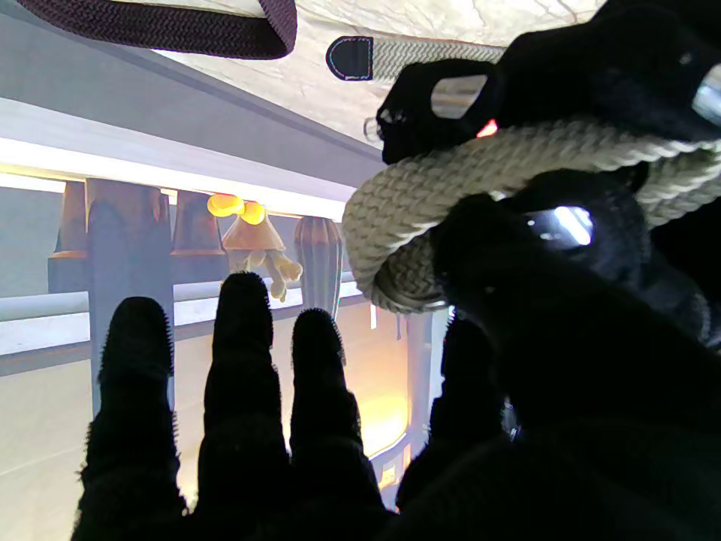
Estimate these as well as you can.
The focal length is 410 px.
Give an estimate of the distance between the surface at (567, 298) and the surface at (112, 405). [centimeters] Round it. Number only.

11

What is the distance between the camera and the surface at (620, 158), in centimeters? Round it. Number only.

11

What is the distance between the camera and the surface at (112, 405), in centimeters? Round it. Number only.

10

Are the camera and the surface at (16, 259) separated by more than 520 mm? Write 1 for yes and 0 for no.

0

